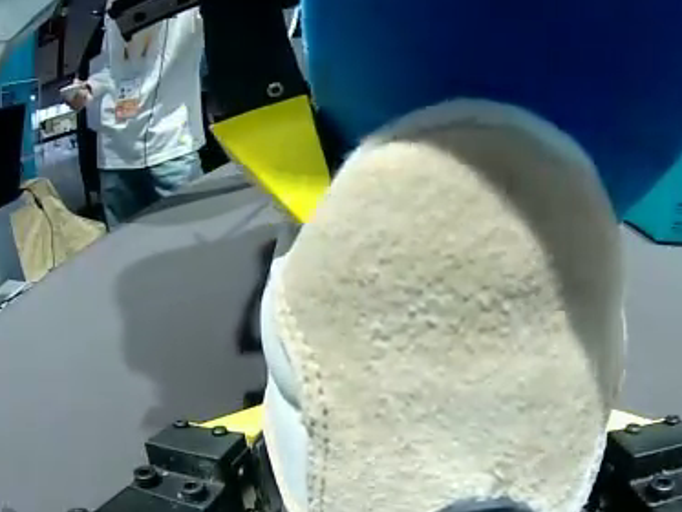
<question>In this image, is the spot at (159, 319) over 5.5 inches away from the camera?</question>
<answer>Yep.</answer>
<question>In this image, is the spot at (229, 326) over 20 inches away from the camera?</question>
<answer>Nope.</answer>
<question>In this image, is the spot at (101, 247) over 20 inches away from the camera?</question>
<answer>Nope.</answer>
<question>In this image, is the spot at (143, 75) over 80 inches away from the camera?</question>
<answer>Nope.</answer>
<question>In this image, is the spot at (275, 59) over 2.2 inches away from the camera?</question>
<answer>Yep.</answer>
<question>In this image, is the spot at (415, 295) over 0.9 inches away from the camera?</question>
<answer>Yep.</answer>
